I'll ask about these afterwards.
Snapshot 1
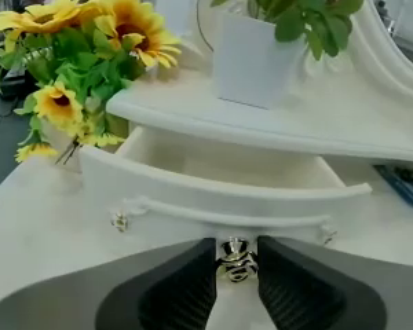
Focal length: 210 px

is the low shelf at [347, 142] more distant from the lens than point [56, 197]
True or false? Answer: false
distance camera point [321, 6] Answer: Maybe 10.0 cm.
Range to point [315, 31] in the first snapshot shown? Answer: It's roughly 11.7 cm from the lens.
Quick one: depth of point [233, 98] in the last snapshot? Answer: That's 16.6 cm.
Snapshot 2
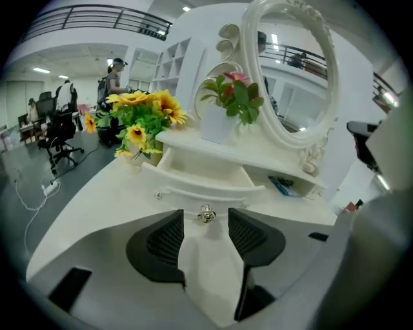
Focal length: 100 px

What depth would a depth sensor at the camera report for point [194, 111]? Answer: It's about 23.3 cm away.
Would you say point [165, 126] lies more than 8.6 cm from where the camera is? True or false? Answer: true
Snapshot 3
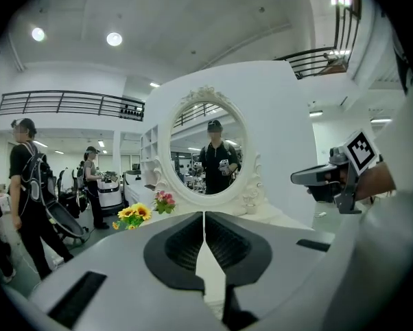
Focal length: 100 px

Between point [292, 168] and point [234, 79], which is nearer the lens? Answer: That's point [292, 168].
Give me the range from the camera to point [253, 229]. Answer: Approximately 6.9 cm.
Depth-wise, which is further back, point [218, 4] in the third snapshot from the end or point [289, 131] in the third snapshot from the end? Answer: The more distant is point [218, 4] in the third snapshot from the end.
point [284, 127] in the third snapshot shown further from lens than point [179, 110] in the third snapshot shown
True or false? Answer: true
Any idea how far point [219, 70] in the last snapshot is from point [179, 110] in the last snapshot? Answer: The distance is about 111.1 cm.
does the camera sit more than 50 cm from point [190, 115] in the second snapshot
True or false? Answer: false
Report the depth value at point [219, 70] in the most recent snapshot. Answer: Maybe 106.7 cm.
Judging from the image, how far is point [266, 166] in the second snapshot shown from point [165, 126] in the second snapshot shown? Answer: Approximately 22.7 cm.
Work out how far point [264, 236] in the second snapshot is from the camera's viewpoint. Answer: Depth: 4.6 cm.
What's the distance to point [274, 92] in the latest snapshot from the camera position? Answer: Around 70.2 cm.
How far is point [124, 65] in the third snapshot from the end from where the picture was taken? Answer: It's 15.5 cm away.
